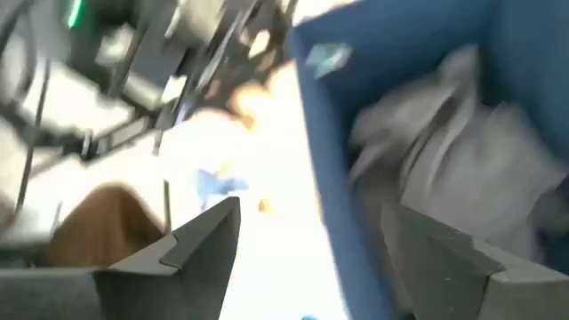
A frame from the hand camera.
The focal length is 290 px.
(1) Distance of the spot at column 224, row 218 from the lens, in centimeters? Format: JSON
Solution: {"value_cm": 8.5}
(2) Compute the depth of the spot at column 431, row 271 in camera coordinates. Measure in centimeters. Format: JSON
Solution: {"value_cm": 7.7}
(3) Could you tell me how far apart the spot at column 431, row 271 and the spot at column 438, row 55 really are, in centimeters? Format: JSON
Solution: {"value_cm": 39.7}
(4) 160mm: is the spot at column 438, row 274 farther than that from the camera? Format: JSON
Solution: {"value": false}
